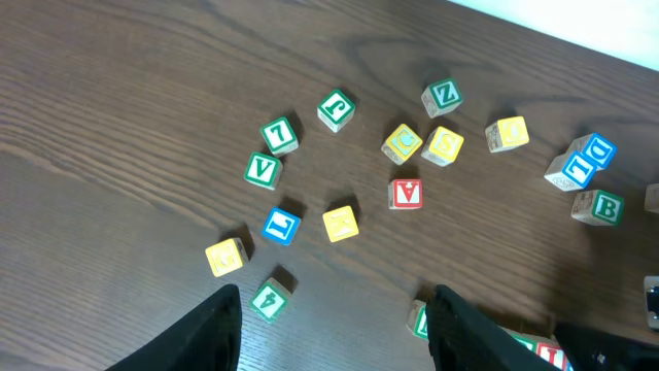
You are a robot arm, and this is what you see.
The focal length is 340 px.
> To line the yellow-edged cube at (228, 257) up horizontally with the yellow-topped cube at (340, 220) in the image, which way should it slide, left or right?
[A] right
[B] left
A
> Told to pick the object farther right in the photo, which should the robot choose: the yellow-edged cube at (228, 257) or the yellow-topped cube at (340, 220)?
[A] the yellow-edged cube
[B] the yellow-topped cube
B
> Suppose a hand presses on the camera-view right side of the blue cube at (282, 223) and shoves it sideways; will the blue cube at (282, 223) go away from the gripper or toward the gripper?
[A] away from the gripper
[B] toward the gripper
A
